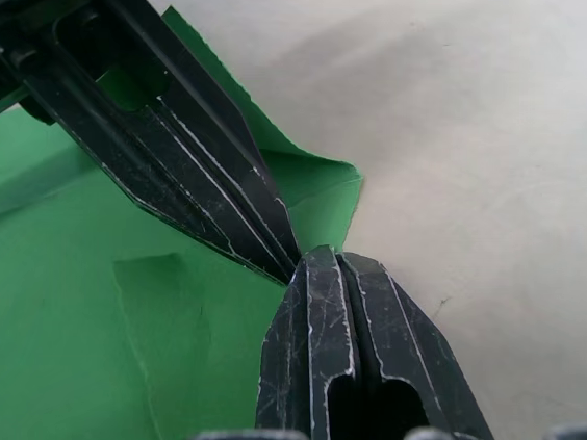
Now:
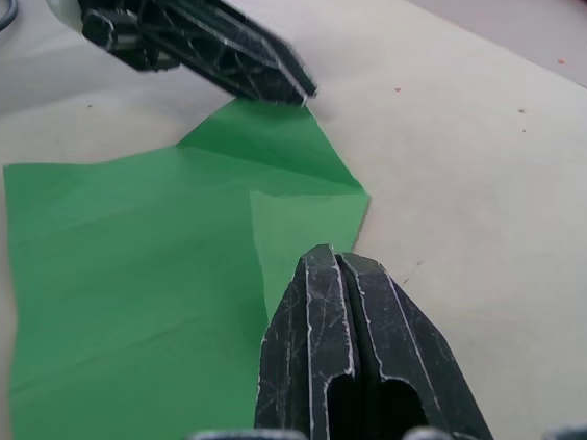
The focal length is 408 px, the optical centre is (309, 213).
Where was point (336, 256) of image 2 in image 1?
on the gripper
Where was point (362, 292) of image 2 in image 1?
on the gripper
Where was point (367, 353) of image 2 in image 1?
on the gripper
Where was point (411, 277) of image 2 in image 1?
[474, 316]
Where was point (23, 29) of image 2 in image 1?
out of view
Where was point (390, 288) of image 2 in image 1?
on the gripper
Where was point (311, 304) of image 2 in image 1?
on the gripper
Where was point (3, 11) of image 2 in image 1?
out of view
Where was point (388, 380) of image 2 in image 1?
on the gripper
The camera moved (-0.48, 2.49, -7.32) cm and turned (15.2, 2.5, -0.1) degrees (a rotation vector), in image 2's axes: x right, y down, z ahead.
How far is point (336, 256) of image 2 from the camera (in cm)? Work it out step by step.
In image 1: it moves with the camera, so can't triangulate
Depth ≈ 8.5 cm
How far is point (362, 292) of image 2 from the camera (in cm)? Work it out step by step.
In image 1: it moves with the camera, so can't triangulate
Depth ≈ 7.1 cm
